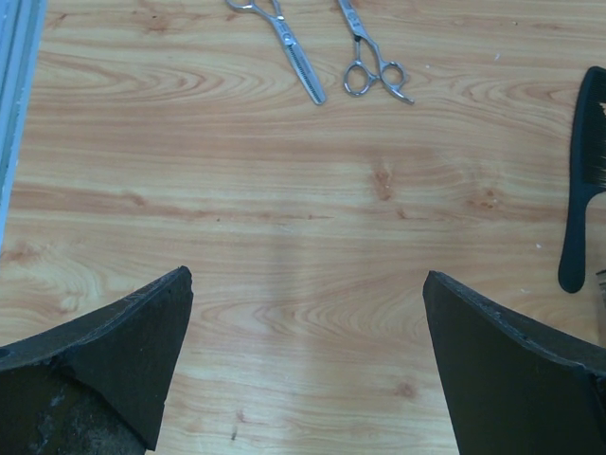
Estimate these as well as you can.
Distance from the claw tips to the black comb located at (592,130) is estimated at 0.338 m.
